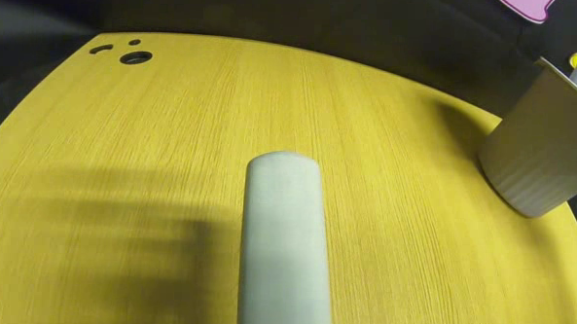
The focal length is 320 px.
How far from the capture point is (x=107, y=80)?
0.426 m

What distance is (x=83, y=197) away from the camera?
0.902ft

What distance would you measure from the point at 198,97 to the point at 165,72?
100 millimetres

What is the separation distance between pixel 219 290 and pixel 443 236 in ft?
0.939

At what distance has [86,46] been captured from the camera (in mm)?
503

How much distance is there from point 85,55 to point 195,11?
0.734 ft

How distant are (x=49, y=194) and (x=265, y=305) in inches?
11.83

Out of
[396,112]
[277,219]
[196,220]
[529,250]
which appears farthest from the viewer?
[396,112]

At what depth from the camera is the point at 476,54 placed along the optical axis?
1.743ft

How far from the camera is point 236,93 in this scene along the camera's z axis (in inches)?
17.90

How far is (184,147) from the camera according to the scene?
1.164 feet

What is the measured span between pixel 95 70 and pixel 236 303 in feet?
1.572

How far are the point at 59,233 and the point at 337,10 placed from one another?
56.4cm

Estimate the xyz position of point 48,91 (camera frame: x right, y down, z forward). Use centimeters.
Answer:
(-37.7, -16.1, 38.6)

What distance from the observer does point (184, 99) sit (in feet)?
1.376

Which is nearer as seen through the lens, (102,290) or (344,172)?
(102,290)

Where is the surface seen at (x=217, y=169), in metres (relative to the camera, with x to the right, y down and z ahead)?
(-0.078, 0.008, 0.341)

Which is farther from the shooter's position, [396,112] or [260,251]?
[396,112]

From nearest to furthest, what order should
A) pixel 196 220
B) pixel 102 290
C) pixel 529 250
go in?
pixel 102 290 < pixel 196 220 < pixel 529 250

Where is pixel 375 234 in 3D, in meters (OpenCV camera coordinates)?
(0.098, 0.089, 0.329)

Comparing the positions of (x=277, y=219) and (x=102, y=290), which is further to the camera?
(x=102, y=290)

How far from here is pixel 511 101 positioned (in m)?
0.611

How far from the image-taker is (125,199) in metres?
0.285
